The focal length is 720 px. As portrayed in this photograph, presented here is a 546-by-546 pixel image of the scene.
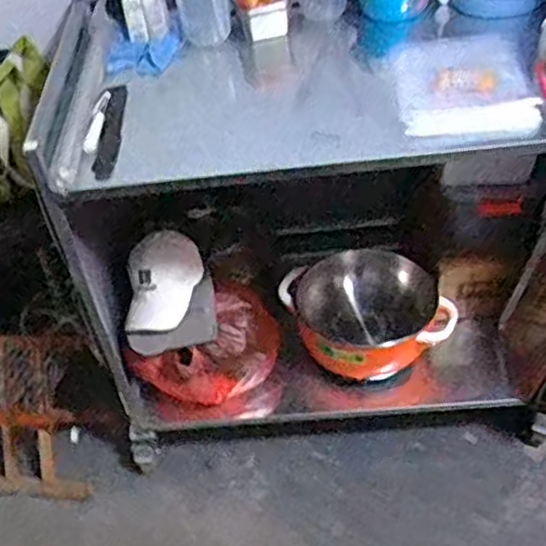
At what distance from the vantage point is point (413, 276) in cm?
179.0

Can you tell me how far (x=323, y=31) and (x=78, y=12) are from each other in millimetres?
536

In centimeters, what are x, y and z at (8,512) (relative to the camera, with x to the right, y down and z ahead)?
(-67.0, 60.7, 172.1)

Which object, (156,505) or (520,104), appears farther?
(156,505)

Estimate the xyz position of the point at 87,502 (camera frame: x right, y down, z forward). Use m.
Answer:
(-0.471, 0.580, 1.732)

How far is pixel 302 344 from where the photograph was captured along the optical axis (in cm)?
174.2

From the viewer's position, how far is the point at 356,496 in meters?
1.70

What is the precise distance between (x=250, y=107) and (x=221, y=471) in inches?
35.07

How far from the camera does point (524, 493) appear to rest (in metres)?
1.79

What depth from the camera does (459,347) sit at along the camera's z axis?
194.1 centimetres

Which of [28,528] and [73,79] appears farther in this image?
[28,528]

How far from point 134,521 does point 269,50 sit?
3.716ft

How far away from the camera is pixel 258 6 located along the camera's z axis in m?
1.52

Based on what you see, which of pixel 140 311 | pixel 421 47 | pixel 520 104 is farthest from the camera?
pixel 140 311

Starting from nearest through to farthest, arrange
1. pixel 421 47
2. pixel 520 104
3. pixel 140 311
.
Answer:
1. pixel 520 104
2. pixel 421 47
3. pixel 140 311

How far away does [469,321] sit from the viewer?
1.91 m

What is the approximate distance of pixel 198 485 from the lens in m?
1.76

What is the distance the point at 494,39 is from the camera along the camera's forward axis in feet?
4.49

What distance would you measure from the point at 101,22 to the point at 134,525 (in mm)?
1162

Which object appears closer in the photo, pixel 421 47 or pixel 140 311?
pixel 421 47

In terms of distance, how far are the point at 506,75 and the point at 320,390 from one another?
81.2cm

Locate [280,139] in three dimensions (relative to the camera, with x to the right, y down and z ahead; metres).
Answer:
(0.013, -0.258, 1.445)

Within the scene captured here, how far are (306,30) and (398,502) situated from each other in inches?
42.58
